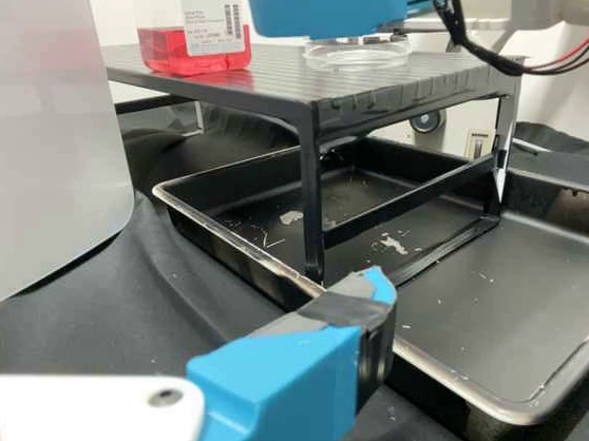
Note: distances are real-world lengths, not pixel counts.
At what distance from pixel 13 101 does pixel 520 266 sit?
407 mm

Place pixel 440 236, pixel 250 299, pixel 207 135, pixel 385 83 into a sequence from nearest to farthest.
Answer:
pixel 385 83 → pixel 250 299 → pixel 440 236 → pixel 207 135

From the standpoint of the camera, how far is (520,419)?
200mm

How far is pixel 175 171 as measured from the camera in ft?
2.196

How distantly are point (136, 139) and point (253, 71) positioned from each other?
0.412 m

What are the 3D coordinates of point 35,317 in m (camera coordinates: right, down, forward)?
(-0.188, 0.071, 0.352)

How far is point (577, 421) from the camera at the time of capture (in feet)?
0.801

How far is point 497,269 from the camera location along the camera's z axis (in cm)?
37.9

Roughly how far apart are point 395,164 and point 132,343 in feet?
1.210

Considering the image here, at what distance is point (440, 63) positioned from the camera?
368 mm

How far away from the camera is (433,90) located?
0.315 metres

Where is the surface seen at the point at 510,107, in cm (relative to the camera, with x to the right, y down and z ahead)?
(18.9, -9.9, 41.4)

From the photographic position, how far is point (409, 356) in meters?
0.239

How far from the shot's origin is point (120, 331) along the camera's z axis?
33.0 cm

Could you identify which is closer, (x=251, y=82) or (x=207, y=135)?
(x=251, y=82)

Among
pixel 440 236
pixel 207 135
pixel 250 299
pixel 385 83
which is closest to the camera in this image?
pixel 385 83

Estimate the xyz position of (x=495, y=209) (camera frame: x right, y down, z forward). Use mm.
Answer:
(196, -11, 456)

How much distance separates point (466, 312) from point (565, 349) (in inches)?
2.49

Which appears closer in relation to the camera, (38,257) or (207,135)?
(38,257)

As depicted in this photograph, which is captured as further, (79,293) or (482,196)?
(482,196)

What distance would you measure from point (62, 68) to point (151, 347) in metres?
0.232

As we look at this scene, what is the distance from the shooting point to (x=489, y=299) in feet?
1.127

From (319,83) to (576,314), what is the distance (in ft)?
0.776
